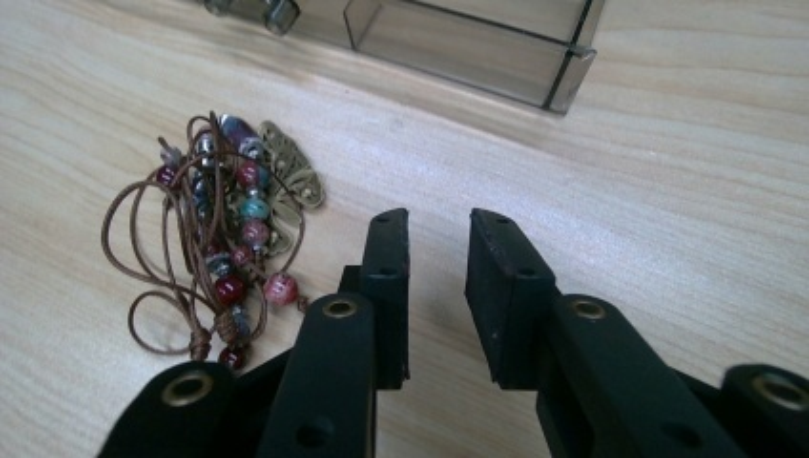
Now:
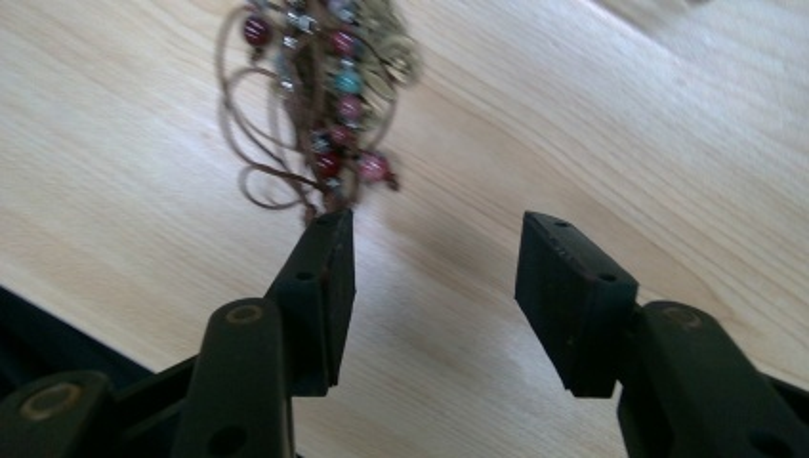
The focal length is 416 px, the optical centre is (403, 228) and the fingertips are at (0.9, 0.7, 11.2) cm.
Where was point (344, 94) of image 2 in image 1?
[248, 219]
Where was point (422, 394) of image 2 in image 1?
out of view
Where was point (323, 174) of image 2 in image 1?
[223, 303]
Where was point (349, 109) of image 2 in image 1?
[253, 232]
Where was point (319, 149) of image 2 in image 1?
[220, 273]
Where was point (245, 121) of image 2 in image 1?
[144, 258]
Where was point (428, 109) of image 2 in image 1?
[335, 230]
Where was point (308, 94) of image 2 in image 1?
[206, 211]
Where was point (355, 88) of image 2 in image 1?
[261, 213]
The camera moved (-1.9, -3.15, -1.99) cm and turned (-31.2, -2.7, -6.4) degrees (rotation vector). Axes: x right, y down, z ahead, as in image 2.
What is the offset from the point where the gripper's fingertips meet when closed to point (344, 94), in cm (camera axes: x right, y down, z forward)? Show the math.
Same point in image 1: (248, 219)
Lens distortion: small
Corrected for the turn = (248, 219) rotated by (31.2, 2.7, 6.4) degrees = (259, -55)
Parallax in y = -55 - 94 = -149 px
Pixels from centre = -55 - 228 = -283 px
Depth = (focal length · move down - pixels from centre · move ahead) / parallax = (416 · (-3.15) - (-283) · (-1.99)) / (-149) = (-1310.4 - 563.17) / (-149) = -1873.57 / (-149) = 12.6 cm
Right of the camera = (x - centre x) · depth / focal length = (344 - 403) · 12.6 / 416 = -1.8 cm
Down from the camera = (y - centre y) · depth / focal length = (94 - 228) · 12.6 / 416 = -4.1 cm
Offset = (right, down, depth) - fingertips = (-1.8, -4.1, 12.6) - (0.9, 0.7, 11.2) = (-2.7, -4.8, 1.4) cm
Between the fingers? no
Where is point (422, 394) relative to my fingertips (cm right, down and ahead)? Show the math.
Same point in image 1: out of view, so can't triangulate
Depth by eye ≈ 15.3 cm
Right of the camera = (x - centre x) · depth / focal length = (422 - 403) · 15.3 / 416 = 0.7 cm
Down from the camera = (y - centre y) · depth / focal length = (394 - 228) · 15.3 / 416 = 6.1 cm
Offset = (right, down, depth) - fingertips = (0.7, 6.1, 15.3) - (0.9, 0.7, 11.2) = (-0.2, 5.4, 4.1) cm
Between the fingers? no
